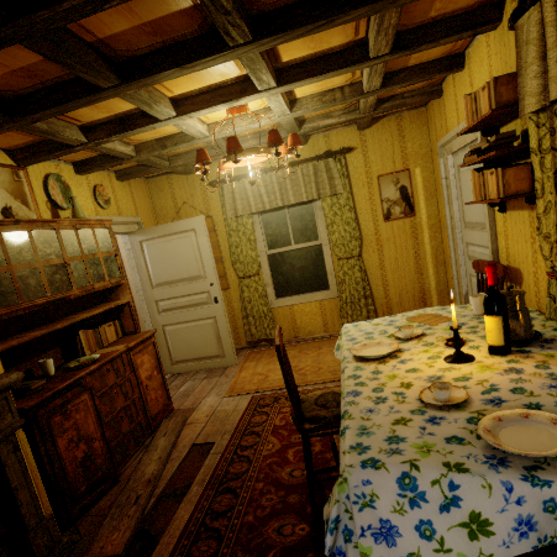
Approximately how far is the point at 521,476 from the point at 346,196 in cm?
476

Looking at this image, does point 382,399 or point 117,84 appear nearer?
point 382,399

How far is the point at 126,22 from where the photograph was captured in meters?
2.14

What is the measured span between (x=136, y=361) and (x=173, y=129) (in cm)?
236

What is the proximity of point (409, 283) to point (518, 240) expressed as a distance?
8.68 ft

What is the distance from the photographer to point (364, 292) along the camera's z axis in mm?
5757

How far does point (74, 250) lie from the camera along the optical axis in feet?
11.5

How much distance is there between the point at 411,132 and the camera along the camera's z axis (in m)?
5.48

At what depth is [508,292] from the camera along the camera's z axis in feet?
7.09

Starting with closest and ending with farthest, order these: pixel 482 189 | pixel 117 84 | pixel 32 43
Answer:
pixel 32 43, pixel 117 84, pixel 482 189

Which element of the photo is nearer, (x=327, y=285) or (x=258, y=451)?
(x=258, y=451)

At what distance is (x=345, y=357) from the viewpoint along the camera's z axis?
8.10 ft

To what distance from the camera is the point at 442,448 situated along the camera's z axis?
136 cm

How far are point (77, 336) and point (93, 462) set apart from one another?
3.91 ft

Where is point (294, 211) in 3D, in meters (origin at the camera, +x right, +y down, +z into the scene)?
(0.23, -0.97, 5.97)

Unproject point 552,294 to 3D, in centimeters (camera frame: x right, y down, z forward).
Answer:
(163, 11, 241)

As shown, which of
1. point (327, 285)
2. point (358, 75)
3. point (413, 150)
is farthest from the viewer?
point (327, 285)

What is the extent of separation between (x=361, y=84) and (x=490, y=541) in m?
3.78

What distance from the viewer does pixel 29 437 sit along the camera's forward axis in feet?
7.96

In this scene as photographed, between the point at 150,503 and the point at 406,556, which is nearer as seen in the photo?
the point at 406,556

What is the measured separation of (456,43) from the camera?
3511 millimetres

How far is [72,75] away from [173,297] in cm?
327

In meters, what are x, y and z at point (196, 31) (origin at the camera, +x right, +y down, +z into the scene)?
(-0.47, -1.41, 2.38)
